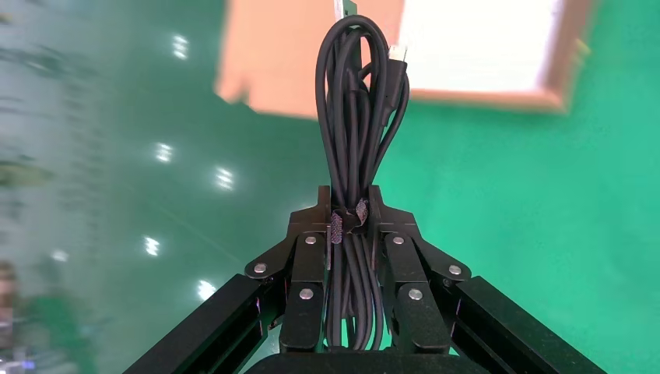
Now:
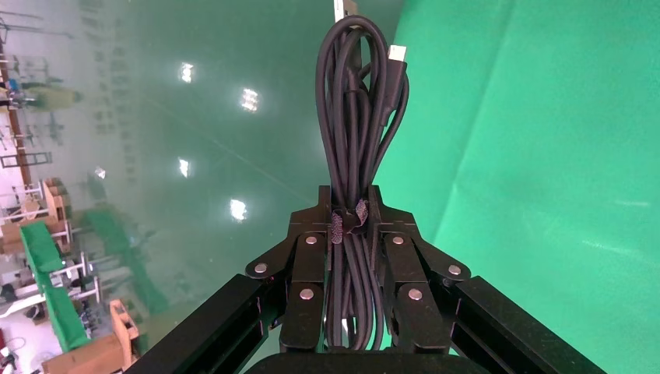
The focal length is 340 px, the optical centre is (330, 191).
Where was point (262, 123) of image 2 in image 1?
[236, 208]
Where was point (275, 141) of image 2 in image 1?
[248, 225]
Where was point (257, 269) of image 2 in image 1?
on the gripper
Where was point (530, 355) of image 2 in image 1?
on the gripper
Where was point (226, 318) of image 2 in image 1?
on the gripper
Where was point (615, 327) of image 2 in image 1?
out of view
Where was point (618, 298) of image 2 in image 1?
out of view
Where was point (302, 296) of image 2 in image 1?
on the gripper
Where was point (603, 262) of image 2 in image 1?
out of view
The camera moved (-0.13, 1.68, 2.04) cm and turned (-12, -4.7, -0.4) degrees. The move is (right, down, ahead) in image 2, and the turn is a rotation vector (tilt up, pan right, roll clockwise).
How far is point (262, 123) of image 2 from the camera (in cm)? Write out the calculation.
Match in image 1: (236, 208)
Lens distortion: small
Without the rotation = (236, 208) rotated by (12, 4.7, 0.4) degrees = (265, 136)
Parallax in y = 136 - 123 = 13 px
Pixels from centre = 136 - 191 = -55 px
Depth = (focal length · move down - pixels from centre · move ahead) / parallax = (340 · 1.68 - (-55) · 2.04) / 13 = (571.2 - (-112.2)) / 13 = 683.4 / 13 = 52.6 cm
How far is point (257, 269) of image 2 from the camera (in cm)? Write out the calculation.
Match in image 1: it moves with the camera, so can't triangulate
Depth ≈ 10.8 cm
